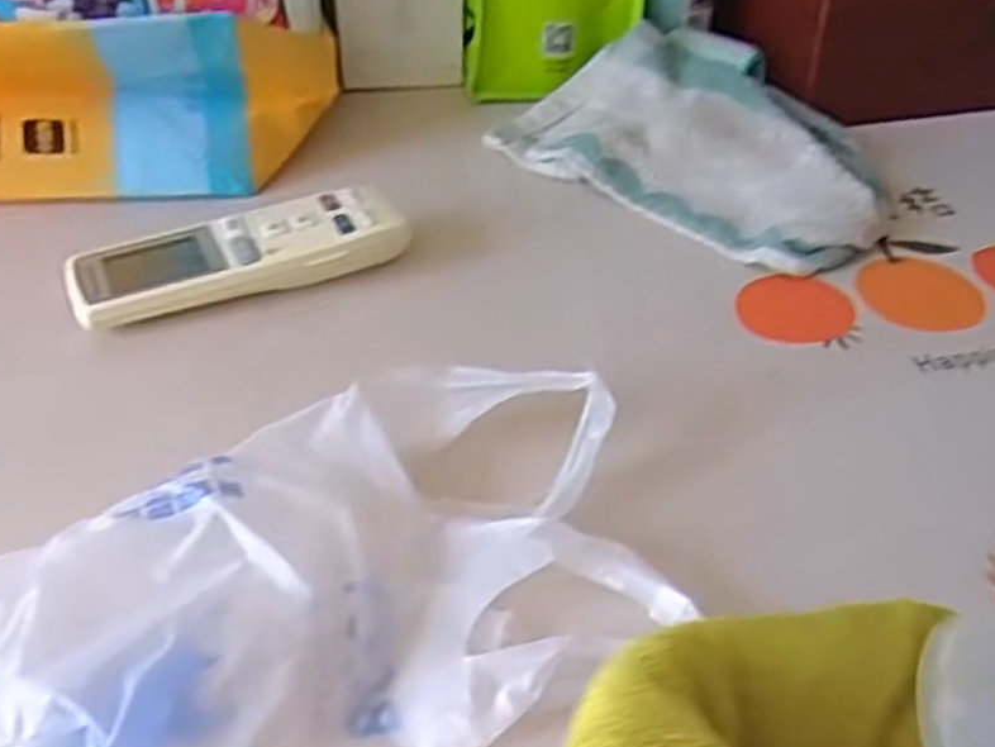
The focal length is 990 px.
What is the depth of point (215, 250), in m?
0.455
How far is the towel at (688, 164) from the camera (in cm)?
58.5
